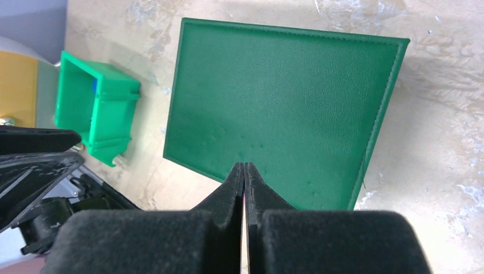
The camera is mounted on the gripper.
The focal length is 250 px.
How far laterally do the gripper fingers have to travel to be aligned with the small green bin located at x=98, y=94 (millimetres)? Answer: 228mm left
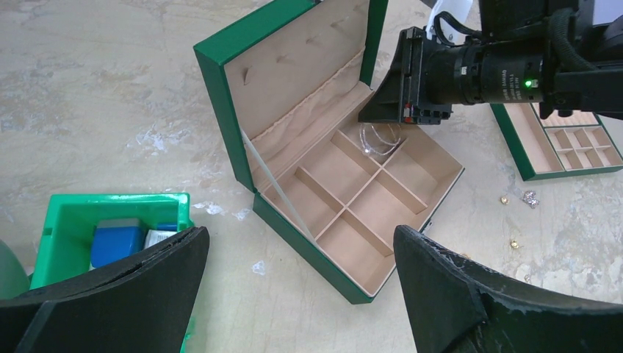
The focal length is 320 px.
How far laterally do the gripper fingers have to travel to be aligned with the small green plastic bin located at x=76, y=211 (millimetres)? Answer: 221mm left
